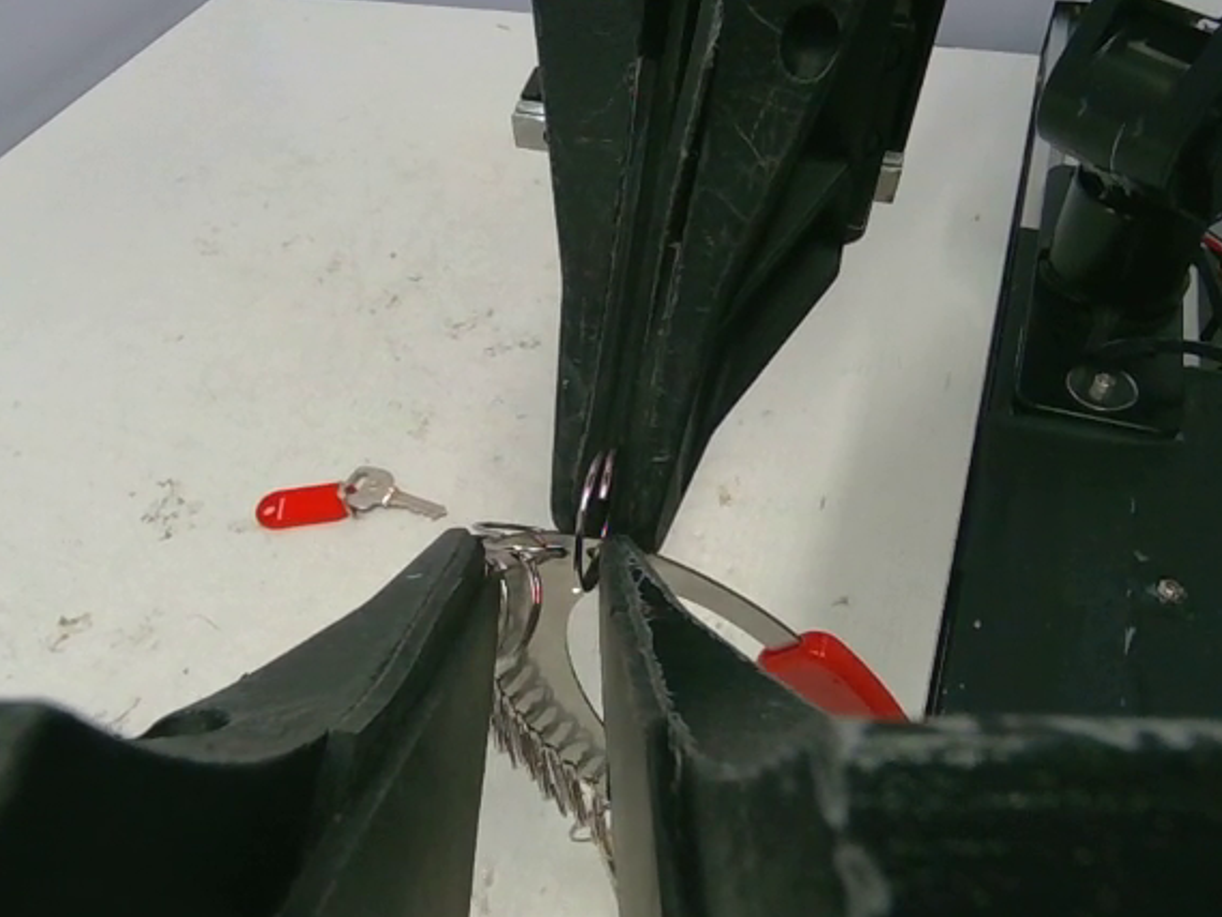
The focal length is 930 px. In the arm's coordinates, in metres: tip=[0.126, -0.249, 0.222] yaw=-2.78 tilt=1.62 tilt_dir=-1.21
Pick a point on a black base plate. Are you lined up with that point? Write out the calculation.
Black base plate: pixel (1152, 559)
Where the gripper would land, going straight down: (544, 565)
Gap right in the picture ≈ 0.220 m
Gap up in the picture ≈ 0.130 m
Picture right, in the arm's axes = (cos(yaw), sin(yaw)) = (cos(-2.78), sin(-2.78)) = (-0.935, -0.354)
Picture up, in the arm's axes = (-sin(yaw), cos(yaw)) = (0.354, -0.935)
Move = gap right * picture right + gap up * picture up = 0.220 * (-0.935, -0.354) + 0.130 * (0.354, -0.935) = (-0.160, -0.199) m
Goal = tip + move = (0.126, -0.249) + (-0.160, -0.199) = (-0.034, -0.448) m
Distance to move = sqrt((-0.160)^2 + (-0.199)^2) = 0.255 m
Lined up (within 0.02 m)? 0.255 >= 0.02, so no
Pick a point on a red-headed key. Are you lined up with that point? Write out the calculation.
Red-headed key: pixel (314, 499)
Where the gripper would land, going straight down: (544, 565)
Gap right in the picture ≈ -0.138 m
Gap up in the picture ≈ 0.186 m
Picture right, in the arm's axes = (cos(yaw), sin(yaw)) = (cos(-2.78), sin(-2.78)) = (-0.935, -0.354)
Picture up, in the arm's axes = (-sin(yaw), cos(yaw)) = (0.354, -0.935)
Move = gap right * picture right + gap up * picture up = -0.138 * (-0.935, -0.354) + 0.186 * (0.354, -0.935) = (0.195, -0.125) m
Goal = tip + move = (0.126, -0.249) + (0.195, -0.125) = (0.321, -0.374) m
Distance to move = sqrt(0.195^2 + (-0.125)^2) = 0.232 m
Lined up (within 0.02 m)? 0.232 >= 0.02, so no
